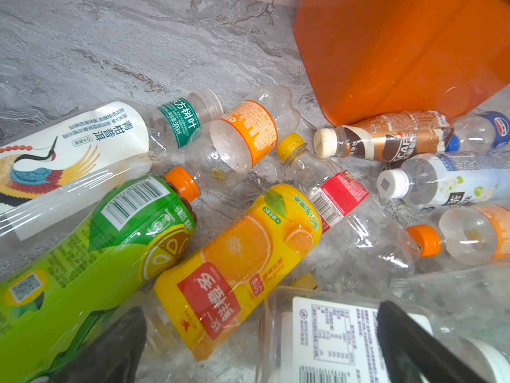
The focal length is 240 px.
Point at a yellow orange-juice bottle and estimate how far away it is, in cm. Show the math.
Pixel: (210, 291)
Endpoints: (196, 253), (250, 313)
Size in pixels = √((250 - 196)² + (313 - 253)²) = 81 px
Real size ≈ 5.4 cm
Distance = focal length · real size / size in pixels = 240 · 5.4 / 81 = 16.0 cm
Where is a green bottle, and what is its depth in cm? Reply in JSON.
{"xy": [12, 335], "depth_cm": 11.5}
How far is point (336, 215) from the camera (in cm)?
20.8
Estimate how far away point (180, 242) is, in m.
0.169
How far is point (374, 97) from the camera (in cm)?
27.8
